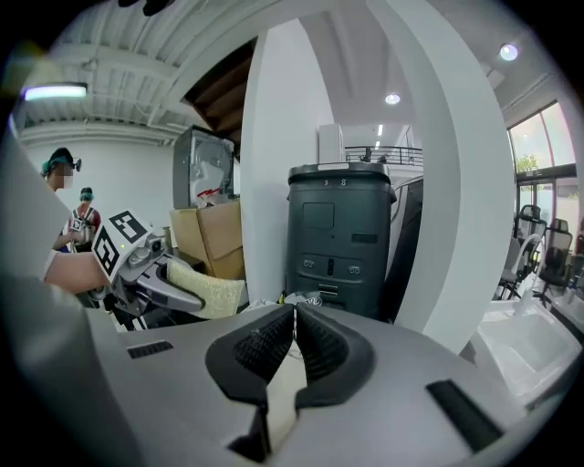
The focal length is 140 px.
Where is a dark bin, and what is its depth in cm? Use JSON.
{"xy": [339, 242], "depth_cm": 65.0}
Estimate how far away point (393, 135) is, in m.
3.933
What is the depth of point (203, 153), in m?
1.215
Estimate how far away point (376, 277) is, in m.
0.632
